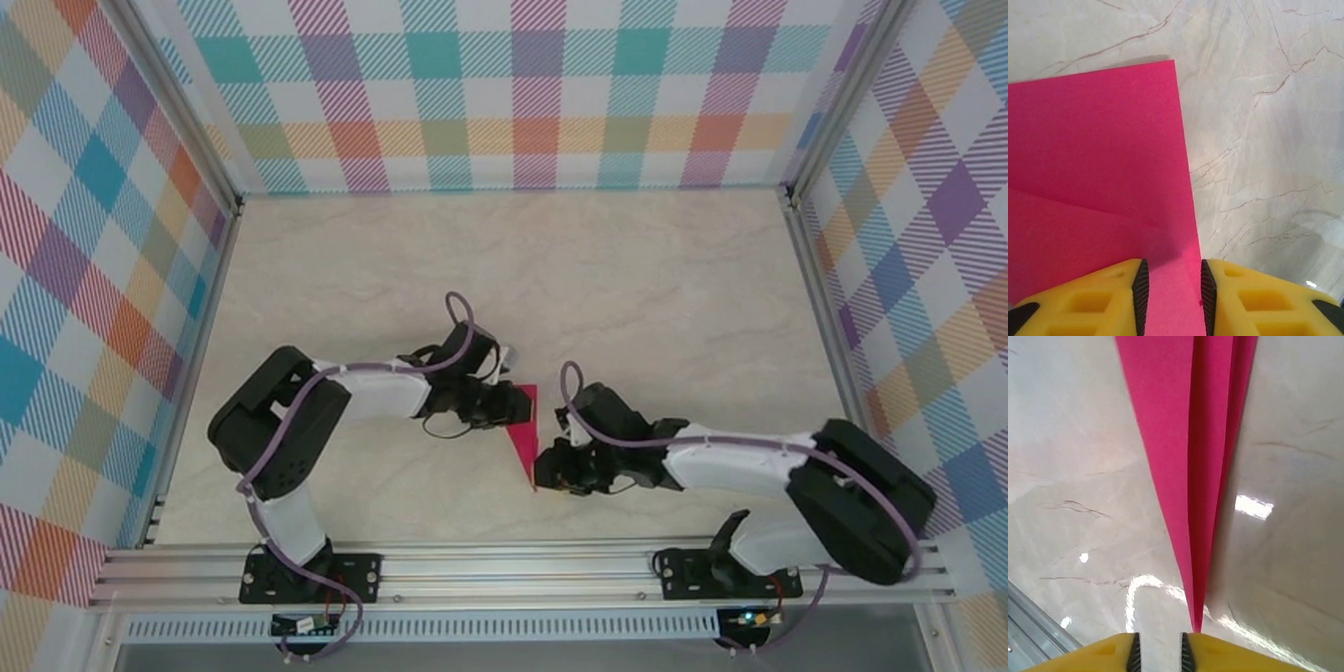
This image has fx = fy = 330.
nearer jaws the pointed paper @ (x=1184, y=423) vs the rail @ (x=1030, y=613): The pointed paper
